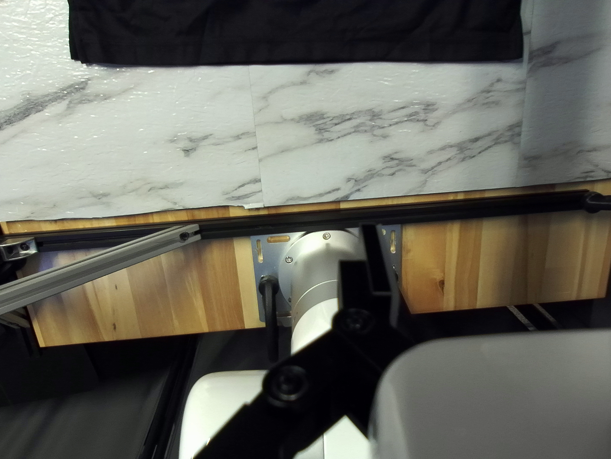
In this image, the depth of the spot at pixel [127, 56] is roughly 469 mm.
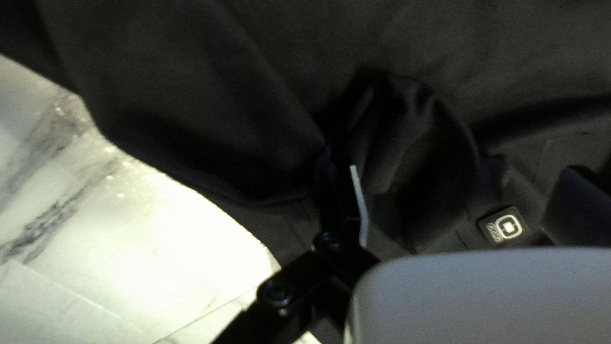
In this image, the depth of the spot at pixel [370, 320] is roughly 66 mm.
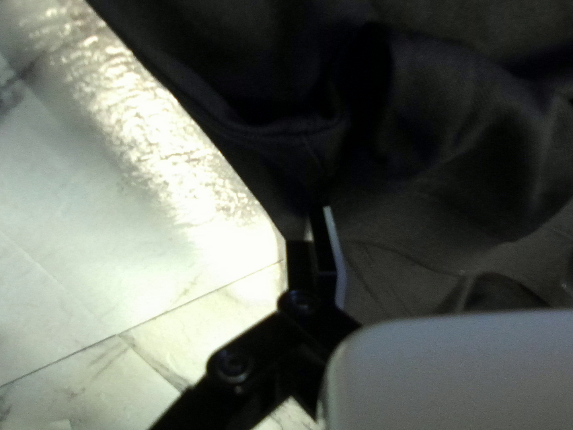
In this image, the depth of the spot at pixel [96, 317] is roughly 176 mm.
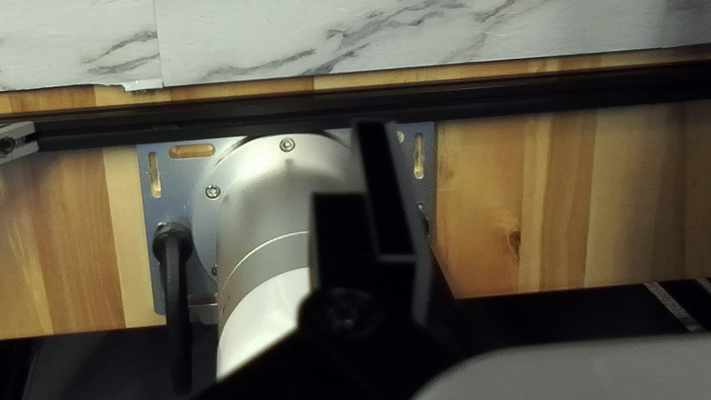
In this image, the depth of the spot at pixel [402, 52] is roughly 537 mm.
